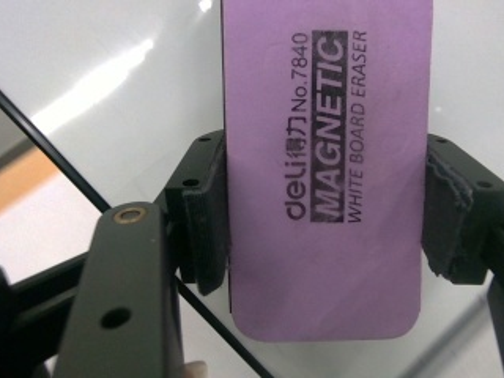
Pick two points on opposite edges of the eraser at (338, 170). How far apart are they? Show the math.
Real size ≈ 5.7 cm
Edge pixels: (229, 170), (424, 170)
Size in the image = 424 - 229 = 195 px
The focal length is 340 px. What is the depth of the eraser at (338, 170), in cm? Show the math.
Depth = focal length · real size / size in the image = 340 · 5.7 / 195 = 9.9 cm
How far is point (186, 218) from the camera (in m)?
0.080
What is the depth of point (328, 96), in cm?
9.7
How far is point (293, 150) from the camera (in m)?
0.099
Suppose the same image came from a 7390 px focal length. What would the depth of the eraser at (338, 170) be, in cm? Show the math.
Depth = focal length · real size / size in the image = 7390 · 5.7 / 195 = 216.0 cm
